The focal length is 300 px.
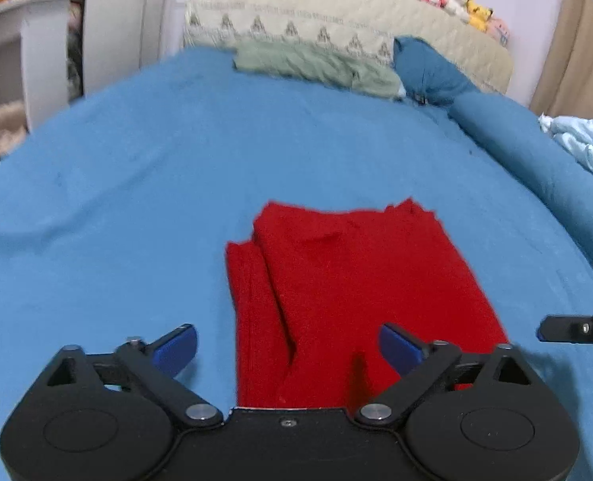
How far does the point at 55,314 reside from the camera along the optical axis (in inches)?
6.06

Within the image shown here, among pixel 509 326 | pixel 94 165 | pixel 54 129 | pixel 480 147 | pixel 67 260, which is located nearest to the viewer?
pixel 67 260

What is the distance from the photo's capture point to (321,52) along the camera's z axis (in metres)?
0.976

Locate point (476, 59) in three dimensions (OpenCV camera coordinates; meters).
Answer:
(0.991, -1.016, 1.163)

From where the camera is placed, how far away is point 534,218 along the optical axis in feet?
1.688

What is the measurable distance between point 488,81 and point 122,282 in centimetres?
185.5

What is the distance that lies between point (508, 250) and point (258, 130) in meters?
0.459

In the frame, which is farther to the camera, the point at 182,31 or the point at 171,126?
the point at 182,31

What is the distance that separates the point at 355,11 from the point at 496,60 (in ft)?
2.795

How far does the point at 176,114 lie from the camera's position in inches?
18.62

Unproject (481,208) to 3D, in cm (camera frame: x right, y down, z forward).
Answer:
(34.3, -6.5, 46.5)

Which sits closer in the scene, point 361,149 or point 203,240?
point 203,240

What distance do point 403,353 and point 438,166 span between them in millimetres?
566

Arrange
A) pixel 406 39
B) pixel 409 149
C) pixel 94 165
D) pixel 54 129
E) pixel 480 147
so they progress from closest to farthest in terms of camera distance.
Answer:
pixel 94 165 < pixel 54 129 < pixel 409 149 < pixel 480 147 < pixel 406 39

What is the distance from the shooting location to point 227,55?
1.052 metres

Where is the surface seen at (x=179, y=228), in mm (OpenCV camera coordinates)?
(-107, -12, 254)

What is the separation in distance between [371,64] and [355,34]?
336mm

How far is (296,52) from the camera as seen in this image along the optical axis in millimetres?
947

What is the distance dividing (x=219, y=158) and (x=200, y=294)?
0.739 feet

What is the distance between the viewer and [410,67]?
1.139 meters

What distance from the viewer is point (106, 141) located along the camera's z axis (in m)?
0.356

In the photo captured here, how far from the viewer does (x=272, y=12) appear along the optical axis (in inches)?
42.87

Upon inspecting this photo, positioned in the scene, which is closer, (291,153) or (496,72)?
(291,153)
